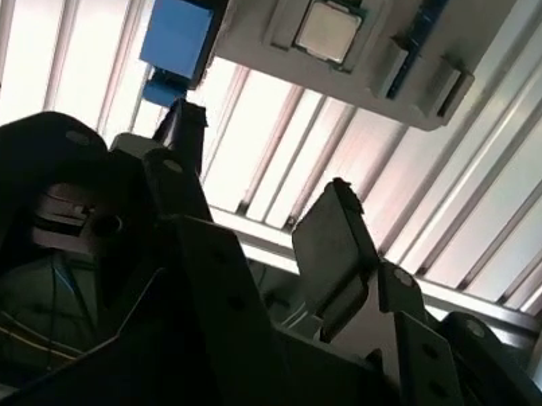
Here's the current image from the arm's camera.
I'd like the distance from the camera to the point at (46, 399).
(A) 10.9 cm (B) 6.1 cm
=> B
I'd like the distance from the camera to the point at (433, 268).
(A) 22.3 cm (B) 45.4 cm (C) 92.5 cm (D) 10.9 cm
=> B
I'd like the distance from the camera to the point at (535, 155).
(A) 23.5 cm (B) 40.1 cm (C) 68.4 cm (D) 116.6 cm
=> B
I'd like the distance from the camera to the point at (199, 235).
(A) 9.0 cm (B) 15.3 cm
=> A
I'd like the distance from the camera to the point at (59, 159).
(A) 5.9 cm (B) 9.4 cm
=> B
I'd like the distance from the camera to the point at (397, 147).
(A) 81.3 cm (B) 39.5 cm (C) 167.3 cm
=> B
